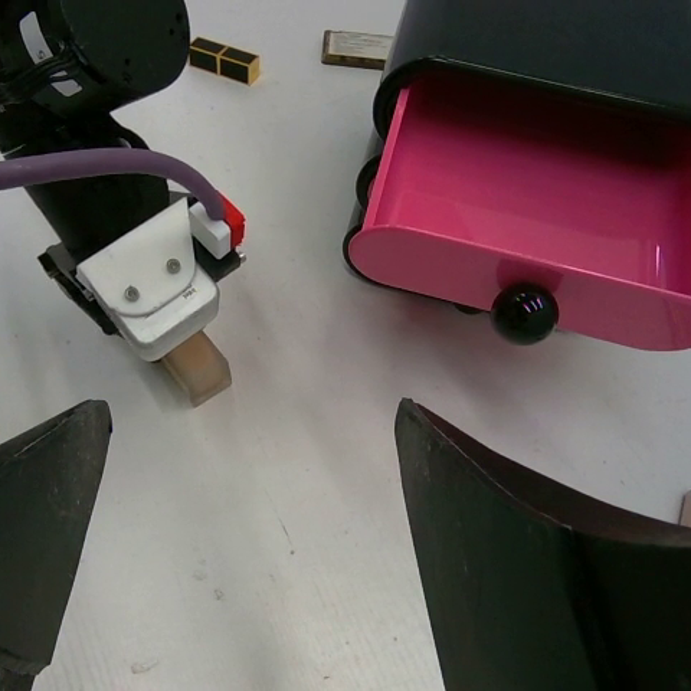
the round black knob at column 526, row 313 fingertip range (mm) = 166
